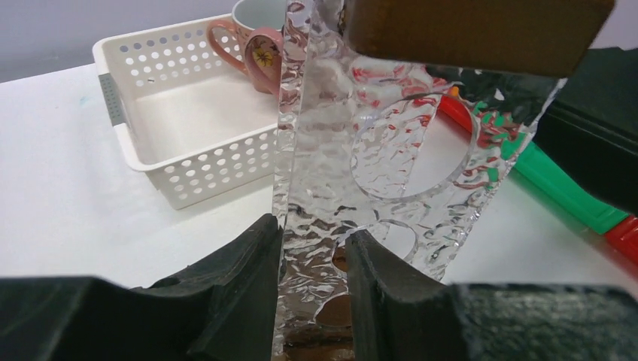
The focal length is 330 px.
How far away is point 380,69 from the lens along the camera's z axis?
88mm

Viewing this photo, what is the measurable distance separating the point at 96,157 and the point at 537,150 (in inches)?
19.73

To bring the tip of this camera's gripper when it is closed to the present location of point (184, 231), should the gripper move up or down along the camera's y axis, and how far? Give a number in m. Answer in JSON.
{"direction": "down", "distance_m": 0.031}

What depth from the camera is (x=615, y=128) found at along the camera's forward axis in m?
0.099

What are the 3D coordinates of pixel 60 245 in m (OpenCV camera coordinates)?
(-0.252, 0.059, 0.309)

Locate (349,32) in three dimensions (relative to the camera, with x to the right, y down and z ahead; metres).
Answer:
(0.006, -0.036, 0.078)

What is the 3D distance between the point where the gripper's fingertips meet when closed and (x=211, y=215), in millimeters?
221

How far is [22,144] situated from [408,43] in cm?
47.4

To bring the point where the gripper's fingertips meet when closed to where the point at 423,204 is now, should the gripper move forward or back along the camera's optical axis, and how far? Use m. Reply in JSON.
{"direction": "back", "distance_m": 0.024}

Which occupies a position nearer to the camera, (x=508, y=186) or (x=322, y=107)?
(x=322, y=107)

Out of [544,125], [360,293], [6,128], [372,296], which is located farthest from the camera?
[6,128]

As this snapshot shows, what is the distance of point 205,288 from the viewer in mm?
66

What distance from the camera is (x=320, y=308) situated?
0.155m

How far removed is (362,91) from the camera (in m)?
0.093

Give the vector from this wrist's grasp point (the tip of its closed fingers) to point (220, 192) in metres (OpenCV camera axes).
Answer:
(-0.107, -0.007, 0.203)

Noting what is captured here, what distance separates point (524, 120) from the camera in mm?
101

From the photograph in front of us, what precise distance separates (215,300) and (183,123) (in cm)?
38.8

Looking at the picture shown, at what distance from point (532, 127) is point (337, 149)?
0.204ft

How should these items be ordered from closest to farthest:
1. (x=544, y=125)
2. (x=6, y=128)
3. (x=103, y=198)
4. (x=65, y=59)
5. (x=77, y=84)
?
1. (x=544, y=125)
2. (x=103, y=198)
3. (x=6, y=128)
4. (x=77, y=84)
5. (x=65, y=59)

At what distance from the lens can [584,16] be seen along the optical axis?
0.242 feet

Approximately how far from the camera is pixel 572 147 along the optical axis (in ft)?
0.360

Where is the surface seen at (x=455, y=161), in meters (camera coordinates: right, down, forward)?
(0.165, -0.029, 0.407)

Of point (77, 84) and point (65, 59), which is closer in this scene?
point (77, 84)

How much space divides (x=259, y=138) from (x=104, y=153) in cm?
20.3

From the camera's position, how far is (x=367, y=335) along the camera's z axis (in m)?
0.076

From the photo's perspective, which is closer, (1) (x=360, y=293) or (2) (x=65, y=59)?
(1) (x=360, y=293)

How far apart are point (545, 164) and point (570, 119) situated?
1.002 ft
